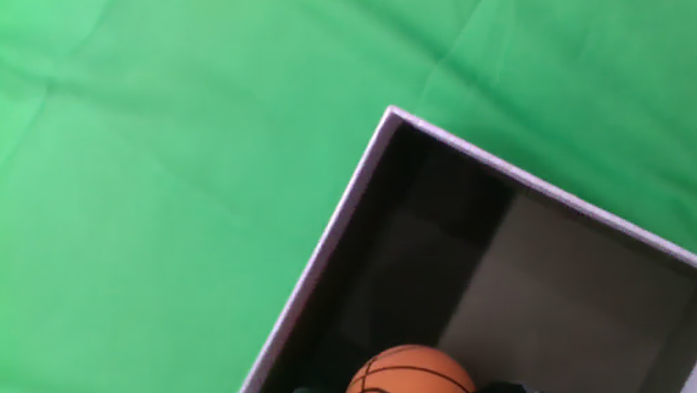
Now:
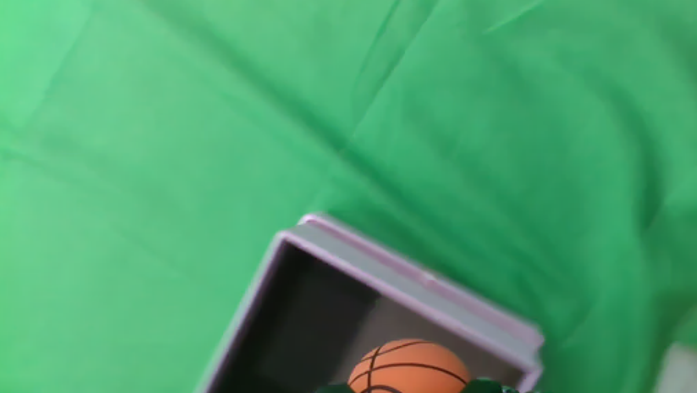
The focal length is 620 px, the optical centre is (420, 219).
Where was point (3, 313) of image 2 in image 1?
[141, 321]
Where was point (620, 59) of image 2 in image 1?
out of view
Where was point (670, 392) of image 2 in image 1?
out of view
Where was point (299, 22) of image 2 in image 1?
out of view
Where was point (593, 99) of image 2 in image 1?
out of view
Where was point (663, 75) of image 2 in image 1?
out of view
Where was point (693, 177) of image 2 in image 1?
out of view
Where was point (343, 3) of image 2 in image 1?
out of view
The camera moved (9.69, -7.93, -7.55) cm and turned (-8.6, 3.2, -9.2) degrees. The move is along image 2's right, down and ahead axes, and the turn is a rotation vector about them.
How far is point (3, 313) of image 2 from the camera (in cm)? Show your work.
Same point in image 1: (141, 321)
Lens distortion: small
Without the rotation = (141, 321) rotated by (8.6, -3.2, 9.2) degrees = (95, 179)
Disparity in y = 179 - 313 = -134 px
Pixels from centre = 179 - 219 = -40 px
Depth = (focal length * move down - pixels from centre * move ahead) / disparity = (620 * (-7.93) - (-40) * (-7.55)) / (-134) = (-4916.6 - 302) / (-134) = -5218.6 / (-134) = 38.9 cm
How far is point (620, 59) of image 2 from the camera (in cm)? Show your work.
Same point in image 1: out of view, so can't triangulate
Estimated depth ≈ 35.2 cm
